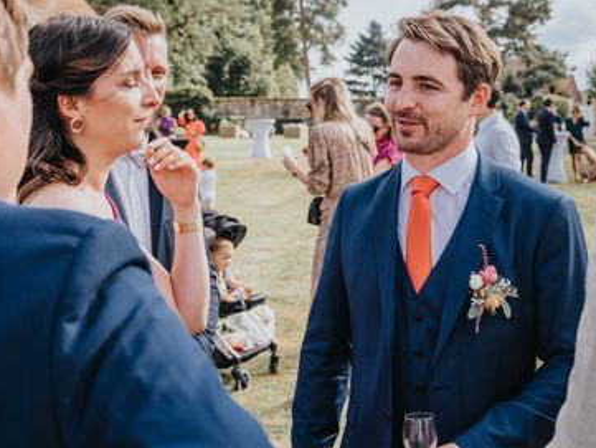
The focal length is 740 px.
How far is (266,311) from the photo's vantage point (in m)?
7.47

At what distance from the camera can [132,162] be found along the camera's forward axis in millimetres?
3300

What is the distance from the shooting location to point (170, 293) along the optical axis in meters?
2.93

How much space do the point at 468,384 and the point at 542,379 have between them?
9.5 inches

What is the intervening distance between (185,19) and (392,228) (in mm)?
52054

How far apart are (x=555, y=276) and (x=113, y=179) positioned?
177cm

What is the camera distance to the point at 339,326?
2.80m

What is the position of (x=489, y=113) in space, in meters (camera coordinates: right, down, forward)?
(2.12, -1.22, 7.98)

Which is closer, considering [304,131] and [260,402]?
[260,402]

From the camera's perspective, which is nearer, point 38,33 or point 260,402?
point 38,33

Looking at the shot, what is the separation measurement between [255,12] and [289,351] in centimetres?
5493

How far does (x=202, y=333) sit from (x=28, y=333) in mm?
2118

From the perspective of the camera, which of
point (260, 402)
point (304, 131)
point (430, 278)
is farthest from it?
point (304, 131)

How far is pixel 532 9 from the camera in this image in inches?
2245

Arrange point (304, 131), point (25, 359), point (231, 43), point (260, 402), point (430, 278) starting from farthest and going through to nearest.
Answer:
point (231, 43) > point (304, 131) > point (260, 402) > point (430, 278) > point (25, 359)

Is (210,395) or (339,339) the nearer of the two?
(210,395)

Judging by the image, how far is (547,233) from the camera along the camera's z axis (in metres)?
2.49

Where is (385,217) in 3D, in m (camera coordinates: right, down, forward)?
(0.31, -0.02, 2.64)

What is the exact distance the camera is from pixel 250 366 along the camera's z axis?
7.49 metres

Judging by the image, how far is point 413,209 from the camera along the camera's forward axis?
2713 mm

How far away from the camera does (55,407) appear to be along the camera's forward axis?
950mm

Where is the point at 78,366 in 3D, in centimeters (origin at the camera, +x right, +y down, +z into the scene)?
(-26, 17, 93)

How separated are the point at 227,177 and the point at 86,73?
66.7 ft
